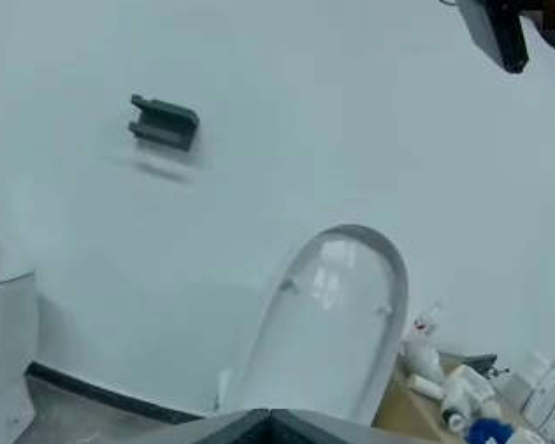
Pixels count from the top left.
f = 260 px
Which is at less depth: the white oval lid at (332,309) or point (153,337)?
the white oval lid at (332,309)
Any idea how far point (288,262) is from the white oval lid at (332,309)?
roughly 159 millimeters
Looking at this photo, what's the depth of point (288,262)?
roughly 523 millimeters
Need depth of point (385,267) from the camera.
roughly 593 millimeters
